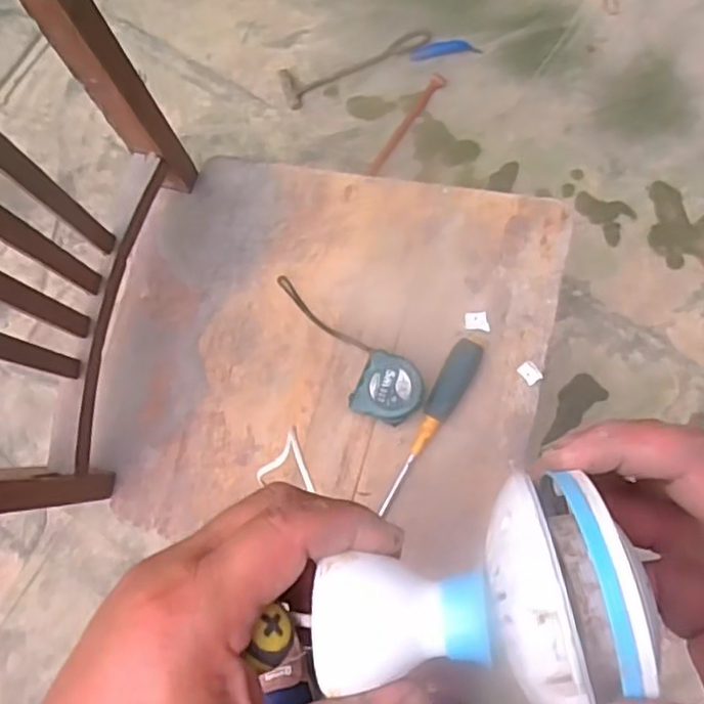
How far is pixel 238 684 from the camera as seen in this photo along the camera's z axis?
0.659 ft

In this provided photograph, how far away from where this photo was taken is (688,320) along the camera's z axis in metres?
1.187

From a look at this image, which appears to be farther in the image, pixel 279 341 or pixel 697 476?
pixel 279 341

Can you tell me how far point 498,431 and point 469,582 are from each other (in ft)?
1.560

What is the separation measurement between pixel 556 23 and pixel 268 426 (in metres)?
1.003

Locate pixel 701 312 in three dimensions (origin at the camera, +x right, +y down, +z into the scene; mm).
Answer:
(612, -69, 1186)

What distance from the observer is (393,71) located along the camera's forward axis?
4.020 feet

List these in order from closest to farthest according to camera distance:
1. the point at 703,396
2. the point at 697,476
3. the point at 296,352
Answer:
1. the point at 697,476
2. the point at 296,352
3. the point at 703,396

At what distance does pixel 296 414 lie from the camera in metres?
0.690

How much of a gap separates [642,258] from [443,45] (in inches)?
20.77

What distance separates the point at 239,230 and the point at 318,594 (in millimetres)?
553

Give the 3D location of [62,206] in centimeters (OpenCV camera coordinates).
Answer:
(-22.2, -11.2, 52.1)

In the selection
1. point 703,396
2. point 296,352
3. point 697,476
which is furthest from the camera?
point 703,396

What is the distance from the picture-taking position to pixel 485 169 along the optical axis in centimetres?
124.6

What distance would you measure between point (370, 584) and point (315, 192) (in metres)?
0.564

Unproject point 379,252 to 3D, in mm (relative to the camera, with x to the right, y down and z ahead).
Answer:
(29, -105, 713)

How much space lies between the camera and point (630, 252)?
47.19 inches

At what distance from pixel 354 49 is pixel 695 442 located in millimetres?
1189

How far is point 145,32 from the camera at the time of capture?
123.7cm

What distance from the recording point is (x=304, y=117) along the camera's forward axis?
3.976 feet

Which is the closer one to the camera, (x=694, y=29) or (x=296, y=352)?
(x=296, y=352)

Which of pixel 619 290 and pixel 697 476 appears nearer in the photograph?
pixel 697 476

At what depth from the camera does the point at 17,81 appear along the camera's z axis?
119.3cm
